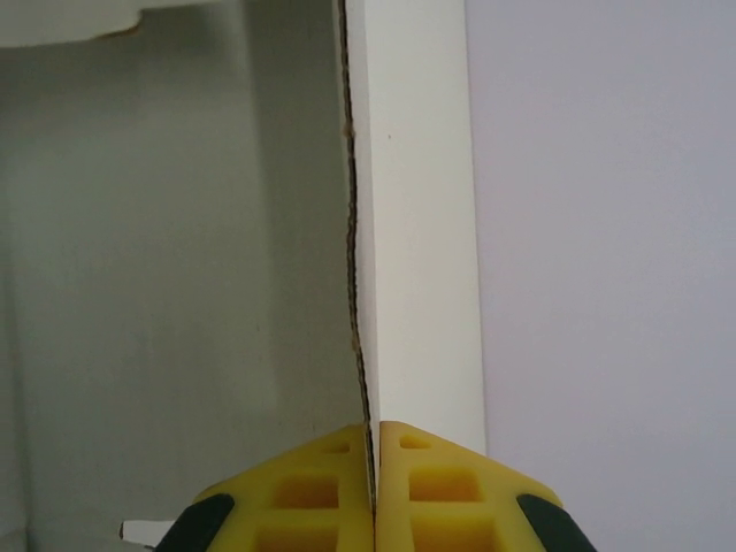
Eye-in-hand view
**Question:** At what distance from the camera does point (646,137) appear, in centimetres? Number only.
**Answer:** 42.1

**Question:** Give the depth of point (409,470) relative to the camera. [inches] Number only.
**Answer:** 2.8

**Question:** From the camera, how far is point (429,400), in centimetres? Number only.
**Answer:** 39.0

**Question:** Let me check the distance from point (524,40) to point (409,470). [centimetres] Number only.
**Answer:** 48.9

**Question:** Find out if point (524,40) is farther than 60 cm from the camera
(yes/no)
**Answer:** no

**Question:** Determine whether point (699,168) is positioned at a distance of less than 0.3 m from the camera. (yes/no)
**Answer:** no

